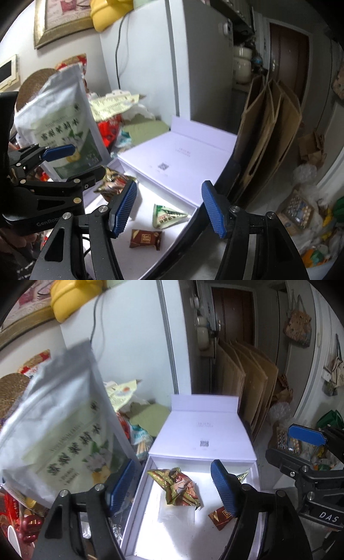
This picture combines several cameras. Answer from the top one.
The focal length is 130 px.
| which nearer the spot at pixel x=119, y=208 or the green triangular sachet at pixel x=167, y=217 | spot at pixel x=119, y=208 |
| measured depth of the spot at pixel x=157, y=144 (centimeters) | 37 |
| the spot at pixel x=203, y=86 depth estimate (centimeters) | 39 |
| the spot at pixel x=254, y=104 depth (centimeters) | 32 |
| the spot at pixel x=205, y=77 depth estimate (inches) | 15 |
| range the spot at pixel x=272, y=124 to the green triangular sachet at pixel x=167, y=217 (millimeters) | 309 |
